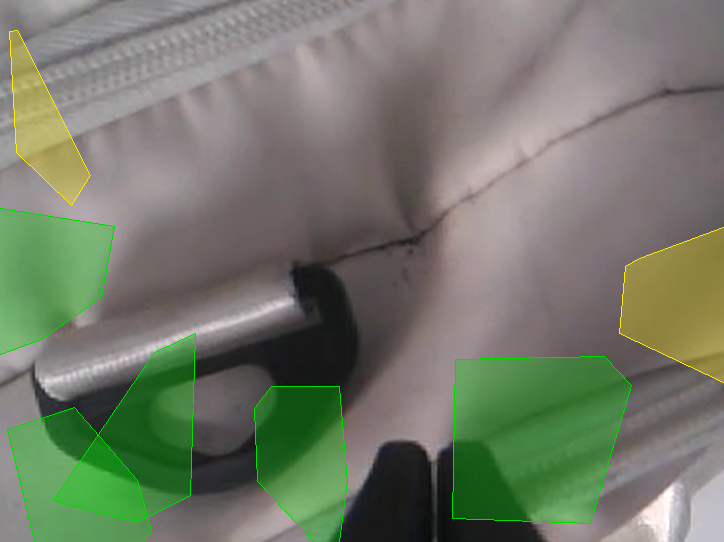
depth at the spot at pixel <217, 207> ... 147 mm
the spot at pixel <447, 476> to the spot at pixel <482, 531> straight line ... 13 mm
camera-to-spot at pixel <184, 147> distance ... 145 mm
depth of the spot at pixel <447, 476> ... 104 mm
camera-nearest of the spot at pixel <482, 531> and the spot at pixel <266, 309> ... the spot at pixel <482, 531>
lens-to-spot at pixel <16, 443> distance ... 149 mm
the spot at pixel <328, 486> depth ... 143 mm
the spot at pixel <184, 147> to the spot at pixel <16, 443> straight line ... 51 mm
